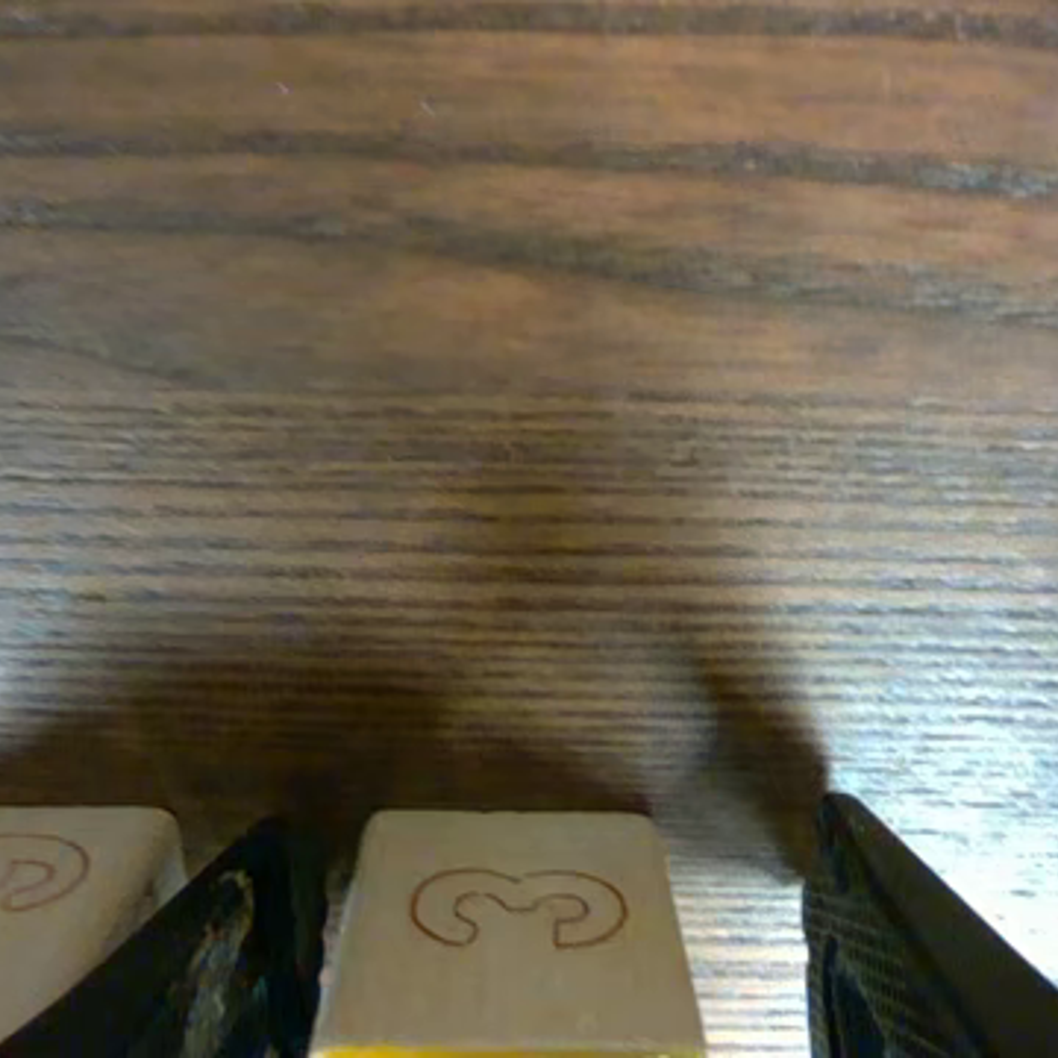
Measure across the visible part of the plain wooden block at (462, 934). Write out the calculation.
Real span: about 2.9 cm
Edge pixels: (342, 934), (677, 934)
Span in pixels = 677 - 342 = 335 px
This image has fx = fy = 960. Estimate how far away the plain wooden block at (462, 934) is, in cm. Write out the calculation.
Depth = focal length * real span / span in pixels = 960 * 2.9 / 335 = 8.3 cm
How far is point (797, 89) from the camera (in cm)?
7.8
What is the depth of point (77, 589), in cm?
9.0
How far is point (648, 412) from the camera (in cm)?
8.6
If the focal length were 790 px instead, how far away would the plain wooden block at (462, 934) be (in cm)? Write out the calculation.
Depth = focal length * real span / span in pixels = 790 * 2.9 / 335 = 6.8 cm
